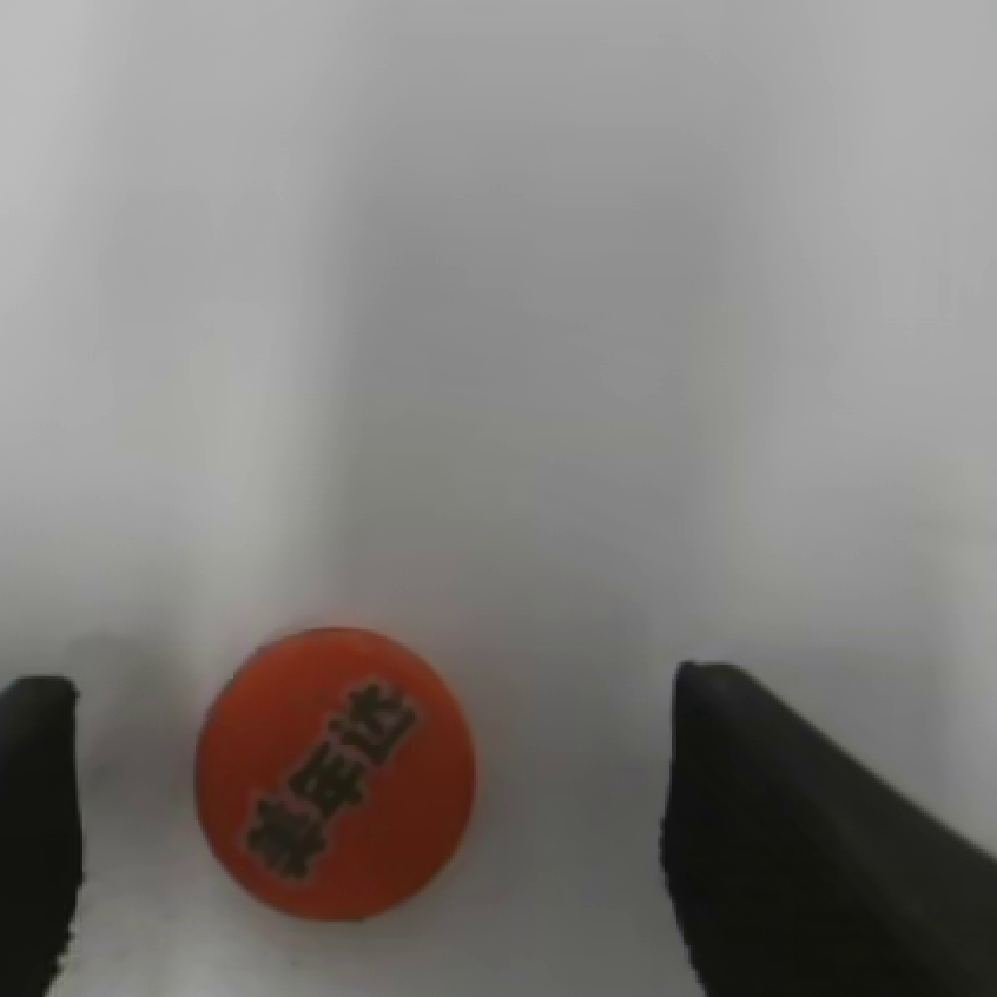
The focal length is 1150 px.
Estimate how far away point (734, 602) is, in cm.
13.0
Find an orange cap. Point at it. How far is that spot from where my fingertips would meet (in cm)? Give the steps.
Where the fingertips would meet: pixel (378, 765), depth ≈ 12.1 cm
Orange cap: pixel (333, 760), depth ≈ 11.9 cm
Ahead = object depth − fingertip depth = 11.9 − 12.1 = -0.2 cm
Right of the fingertips ≈ -0.5 cm
Down from the fingertips ≈ -0.1 cm
Distance = √(ahead² + right² + down²) = √((-0.2)² + (-0.5)² + (-0.1)²) = 0.5 cm
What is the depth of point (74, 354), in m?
0.130
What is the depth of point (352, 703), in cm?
11.9
